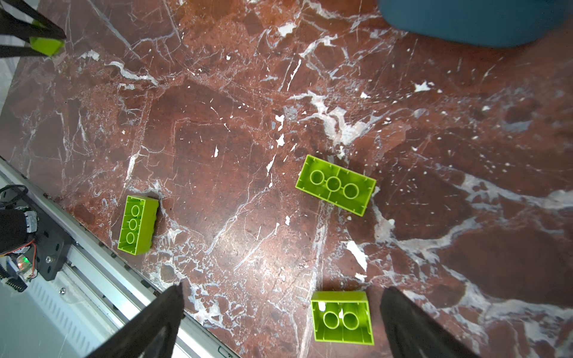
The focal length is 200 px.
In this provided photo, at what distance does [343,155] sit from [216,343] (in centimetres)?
24.2

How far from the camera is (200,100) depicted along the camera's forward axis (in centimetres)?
26.3

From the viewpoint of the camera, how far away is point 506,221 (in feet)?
0.529

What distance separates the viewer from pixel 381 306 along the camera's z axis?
3.74 inches

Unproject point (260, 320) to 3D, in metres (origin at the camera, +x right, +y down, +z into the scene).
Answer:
(-0.020, 0.140, 0.214)

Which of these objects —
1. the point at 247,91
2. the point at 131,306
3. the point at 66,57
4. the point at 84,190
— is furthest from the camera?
the point at 66,57

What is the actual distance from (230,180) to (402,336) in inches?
7.89

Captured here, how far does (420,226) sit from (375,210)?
1.51 inches

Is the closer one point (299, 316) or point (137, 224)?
point (299, 316)

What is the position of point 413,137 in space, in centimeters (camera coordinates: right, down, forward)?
(12.4, -3.7, 18.6)

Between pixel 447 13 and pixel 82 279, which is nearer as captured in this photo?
pixel 447 13

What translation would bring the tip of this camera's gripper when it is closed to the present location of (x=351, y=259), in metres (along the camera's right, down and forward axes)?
(0.070, 0.020, 0.098)

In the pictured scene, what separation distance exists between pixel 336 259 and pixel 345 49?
0.664ft

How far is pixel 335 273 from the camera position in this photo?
0.196 meters

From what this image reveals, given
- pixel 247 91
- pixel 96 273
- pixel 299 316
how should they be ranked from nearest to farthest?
pixel 299 316 → pixel 247 91 → pixel 96 273

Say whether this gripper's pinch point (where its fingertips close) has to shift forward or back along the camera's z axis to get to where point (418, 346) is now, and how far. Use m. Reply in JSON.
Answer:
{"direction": "back", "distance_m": 0.025}

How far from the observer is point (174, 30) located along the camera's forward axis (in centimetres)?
28.7

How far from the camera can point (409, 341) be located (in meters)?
0.076

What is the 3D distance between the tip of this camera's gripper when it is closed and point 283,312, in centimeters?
13.7

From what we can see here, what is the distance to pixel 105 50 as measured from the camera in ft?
1.080

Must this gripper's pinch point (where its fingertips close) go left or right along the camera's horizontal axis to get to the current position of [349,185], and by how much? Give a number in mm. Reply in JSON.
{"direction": "right", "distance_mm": 64}

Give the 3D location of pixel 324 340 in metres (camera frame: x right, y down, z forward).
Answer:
(0.039, 0.128, 0.172)

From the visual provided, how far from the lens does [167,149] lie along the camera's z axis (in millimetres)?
272

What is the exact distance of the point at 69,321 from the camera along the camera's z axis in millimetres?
296

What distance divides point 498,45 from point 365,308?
0.753ft

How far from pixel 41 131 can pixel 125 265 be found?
0.998 ft

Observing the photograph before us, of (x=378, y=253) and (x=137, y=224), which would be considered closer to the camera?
(x=378, y=253)
